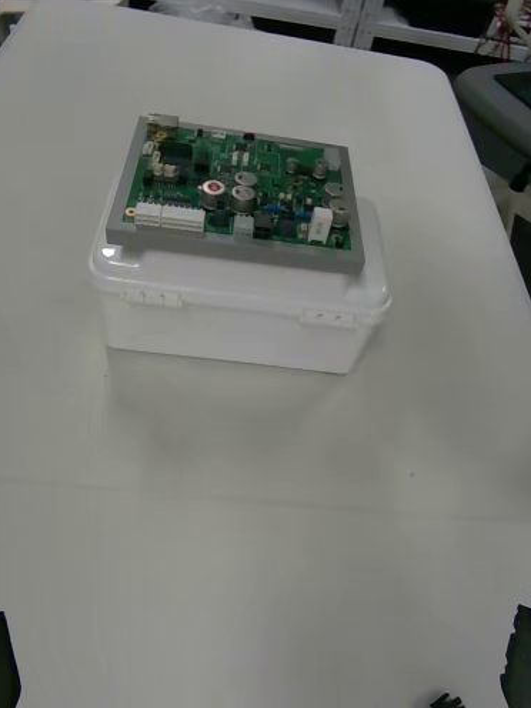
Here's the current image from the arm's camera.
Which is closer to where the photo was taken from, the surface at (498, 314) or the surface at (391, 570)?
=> surface at (391, 570)
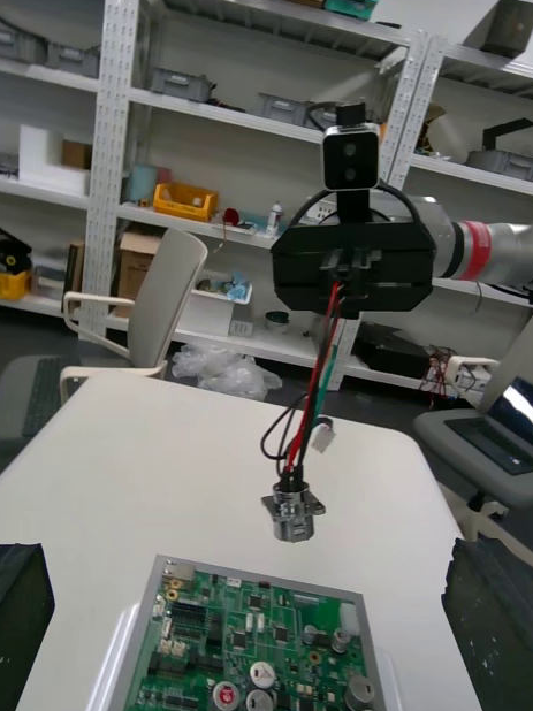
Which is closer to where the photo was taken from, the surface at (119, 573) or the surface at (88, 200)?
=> surface at (119, 573)
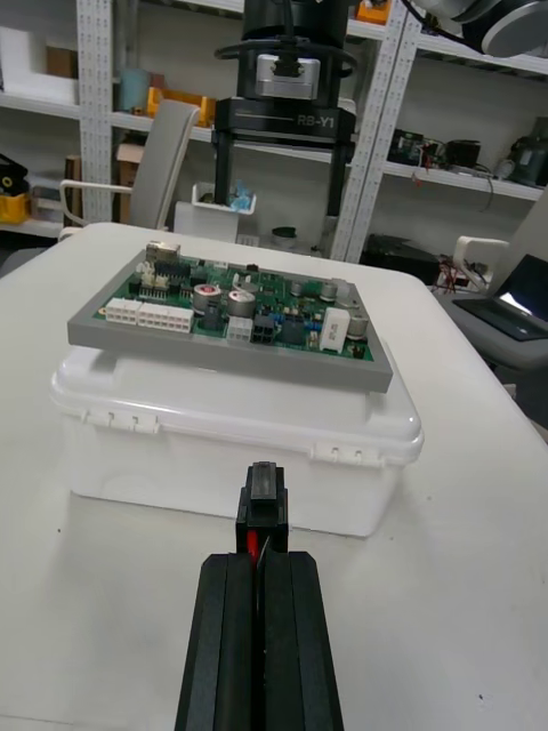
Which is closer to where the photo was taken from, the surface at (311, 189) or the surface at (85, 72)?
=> surface at (85, 72)
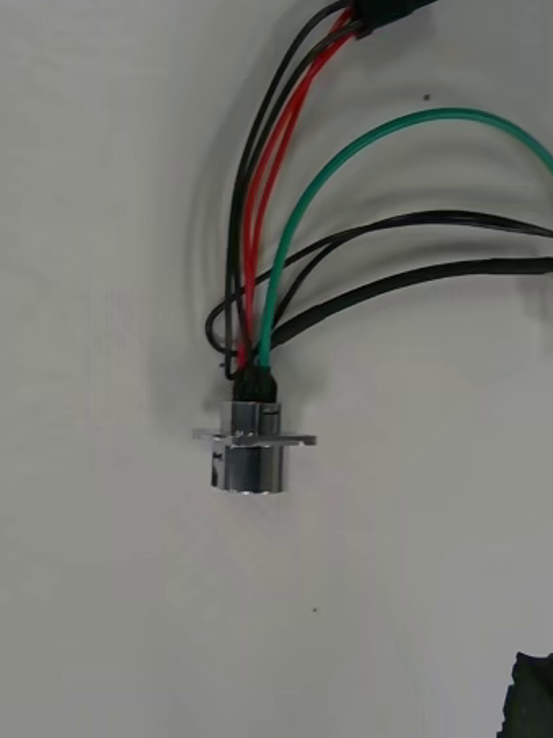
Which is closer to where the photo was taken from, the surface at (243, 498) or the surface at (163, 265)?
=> surface at (163, 265)
